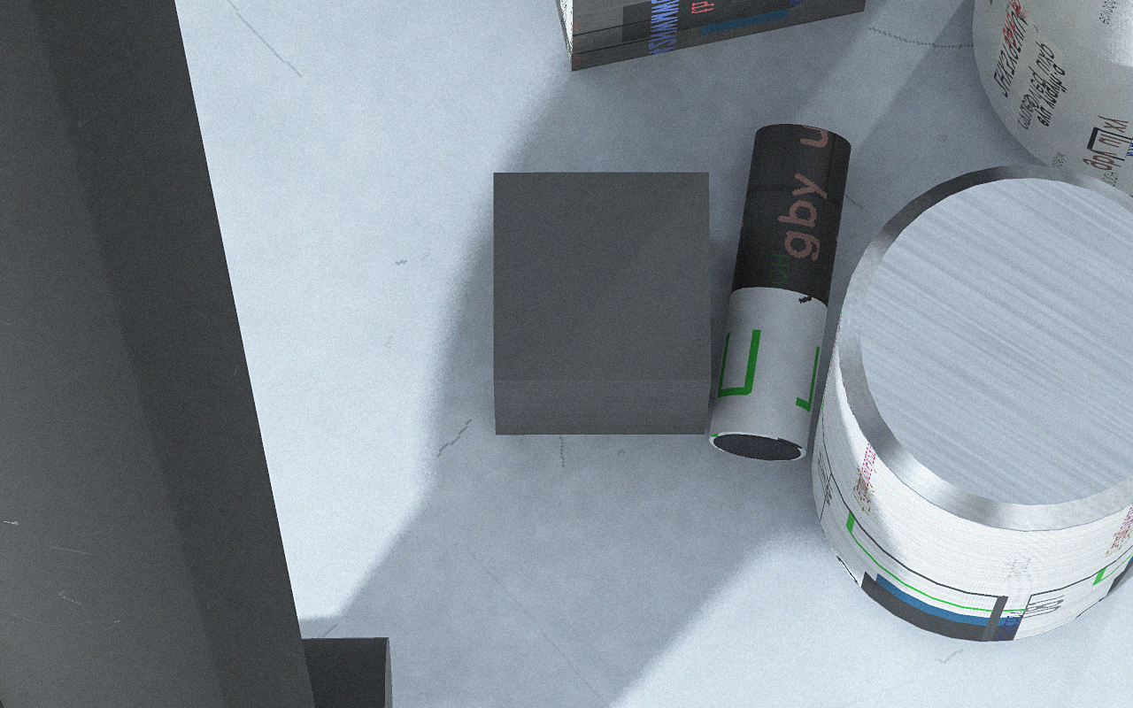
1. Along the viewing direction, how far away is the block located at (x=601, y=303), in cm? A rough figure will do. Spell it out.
one hundred four centimetres
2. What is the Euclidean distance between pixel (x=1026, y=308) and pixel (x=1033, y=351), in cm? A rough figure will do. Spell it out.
one centimetre
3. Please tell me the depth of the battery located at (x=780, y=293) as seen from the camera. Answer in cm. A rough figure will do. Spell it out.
one hundred six centimetres
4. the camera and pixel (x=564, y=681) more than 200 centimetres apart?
no
